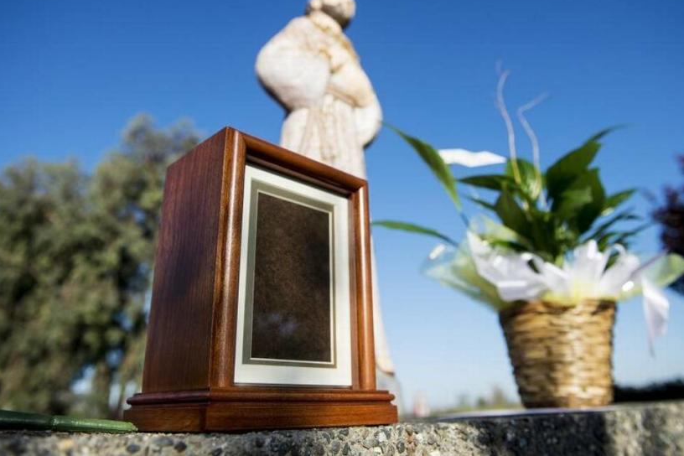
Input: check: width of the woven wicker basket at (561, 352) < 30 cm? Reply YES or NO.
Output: YES
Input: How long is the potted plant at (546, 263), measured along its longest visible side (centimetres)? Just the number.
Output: 43.6
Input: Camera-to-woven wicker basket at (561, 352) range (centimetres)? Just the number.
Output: 71.5
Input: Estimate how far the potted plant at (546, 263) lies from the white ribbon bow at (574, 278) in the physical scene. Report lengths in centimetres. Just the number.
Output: 4.8
